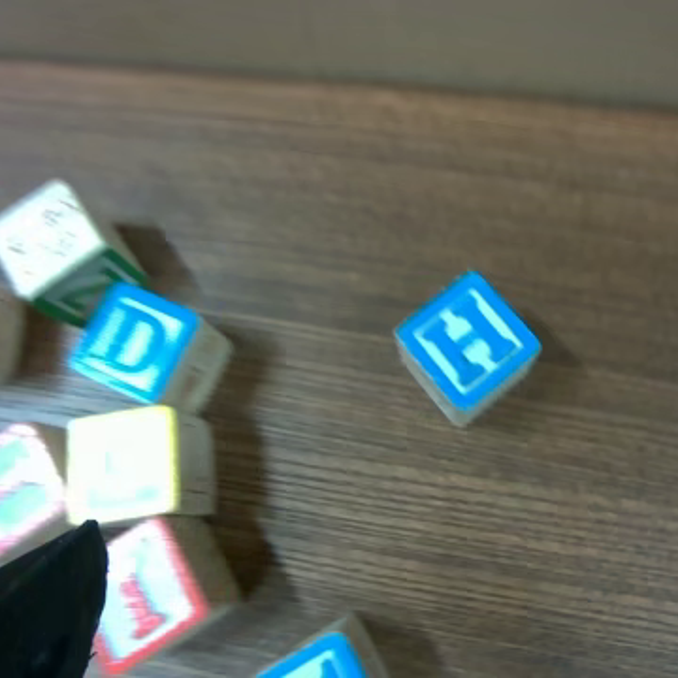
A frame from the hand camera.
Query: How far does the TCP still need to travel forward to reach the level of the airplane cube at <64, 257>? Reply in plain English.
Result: Along the tool axis, the airplane cube at <64, 257> sits beyond the tool tip by 10.7 cm.
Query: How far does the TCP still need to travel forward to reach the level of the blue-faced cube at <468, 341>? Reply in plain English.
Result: Along the tool axis, the blue-faced cube at <468, 341> sits beyond the tool tip by 8.3 cm.
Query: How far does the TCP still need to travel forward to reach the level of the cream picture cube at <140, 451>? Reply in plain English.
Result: Along the tool axis, the cream picture cube at <140, 451> sits beyond the tool tip by 6.7 cm.
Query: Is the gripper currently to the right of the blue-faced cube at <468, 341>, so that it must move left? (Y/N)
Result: N
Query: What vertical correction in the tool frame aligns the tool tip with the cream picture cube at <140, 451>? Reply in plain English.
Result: The gripper's vertical error to the cream picture cube at <140, 451>, expressed in its own frame, is 2.7 cm down.
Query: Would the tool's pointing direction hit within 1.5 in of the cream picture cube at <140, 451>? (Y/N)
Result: N
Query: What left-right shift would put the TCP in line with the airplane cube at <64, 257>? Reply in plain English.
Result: The side offset from the fingertips to the airplane cube at <64, 257> works out to 10.4 cm to the left.
